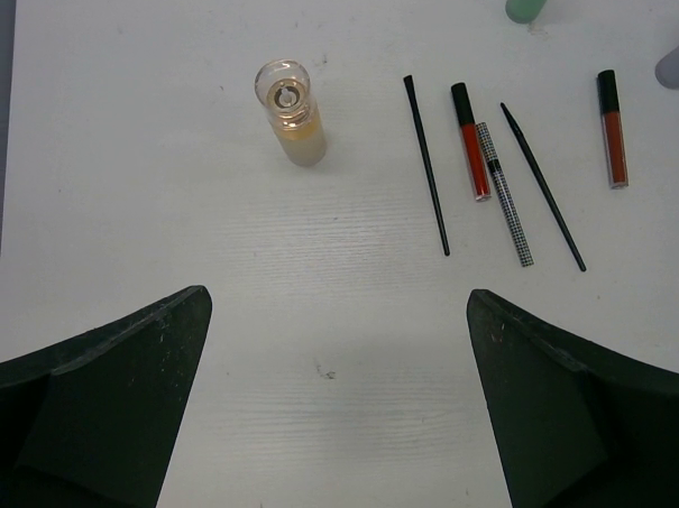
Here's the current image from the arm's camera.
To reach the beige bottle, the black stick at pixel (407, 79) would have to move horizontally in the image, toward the left.
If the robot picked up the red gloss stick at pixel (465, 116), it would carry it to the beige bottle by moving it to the left in the frame.
